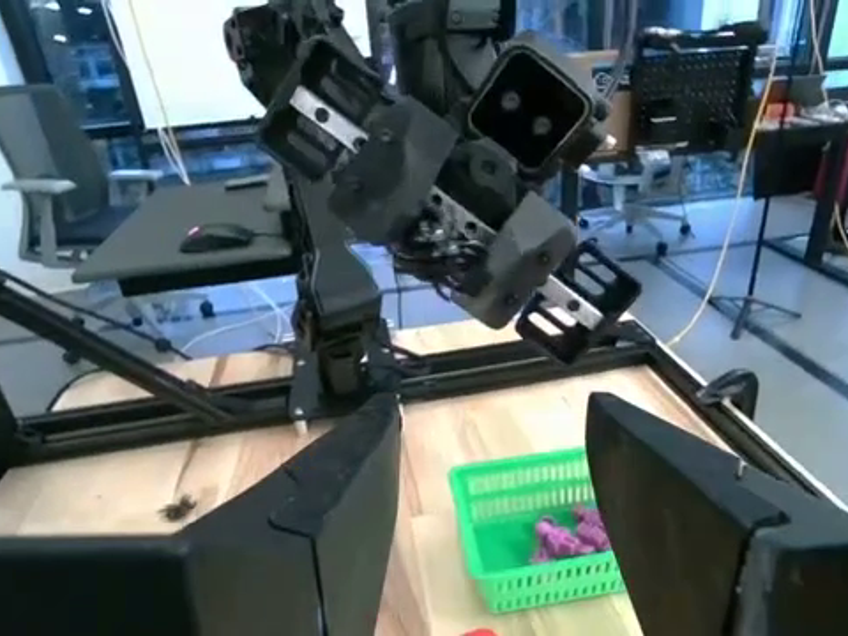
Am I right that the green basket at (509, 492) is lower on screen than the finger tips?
yes

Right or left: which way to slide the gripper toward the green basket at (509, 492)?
right

